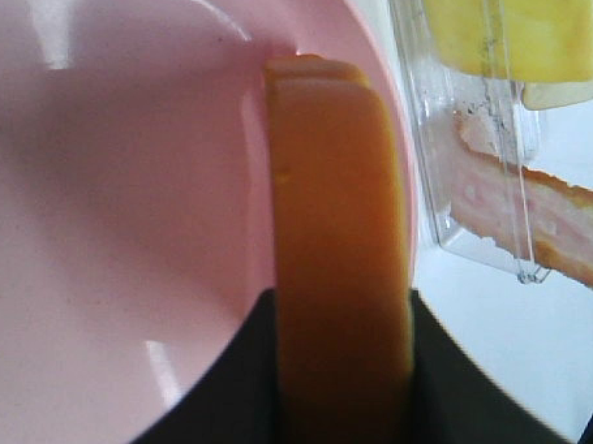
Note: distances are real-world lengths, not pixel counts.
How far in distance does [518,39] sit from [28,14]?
16.5cm

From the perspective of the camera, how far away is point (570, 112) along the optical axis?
0.377 metres

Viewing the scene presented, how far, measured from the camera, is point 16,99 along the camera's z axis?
0.156 meters

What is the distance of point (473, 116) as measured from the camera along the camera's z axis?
10.44 inches

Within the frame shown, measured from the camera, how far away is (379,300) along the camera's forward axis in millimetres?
86

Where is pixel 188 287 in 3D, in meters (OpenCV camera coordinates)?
(-0.033, 0.020, 0.202)

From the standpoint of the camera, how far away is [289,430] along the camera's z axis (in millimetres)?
84

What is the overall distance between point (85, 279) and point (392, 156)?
0.115 meters

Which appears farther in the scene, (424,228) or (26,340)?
(424,228)

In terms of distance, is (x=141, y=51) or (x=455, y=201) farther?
(x=455, y=201)

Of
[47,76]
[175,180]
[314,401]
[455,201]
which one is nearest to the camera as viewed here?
[314,401]

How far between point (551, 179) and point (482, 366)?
0.524 ft

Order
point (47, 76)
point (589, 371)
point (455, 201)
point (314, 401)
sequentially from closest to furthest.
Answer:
1. point (314, 401)
2. point (47, 76)
3. point (455, 201)
4. point (589, 371)

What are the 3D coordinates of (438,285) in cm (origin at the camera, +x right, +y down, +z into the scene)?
(7.2, 3.2, 32.6)

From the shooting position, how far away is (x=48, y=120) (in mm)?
162

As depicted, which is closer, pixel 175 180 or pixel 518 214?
pixel 175 180

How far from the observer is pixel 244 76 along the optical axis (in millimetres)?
201

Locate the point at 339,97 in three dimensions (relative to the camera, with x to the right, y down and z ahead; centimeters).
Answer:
(0.6, -1.8, 9.3)

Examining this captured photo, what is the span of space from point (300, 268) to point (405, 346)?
1.8 centimetres

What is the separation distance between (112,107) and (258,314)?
0.092m

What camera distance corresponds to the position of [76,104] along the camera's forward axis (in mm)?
167

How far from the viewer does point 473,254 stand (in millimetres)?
305

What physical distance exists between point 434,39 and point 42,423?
7.79 inches
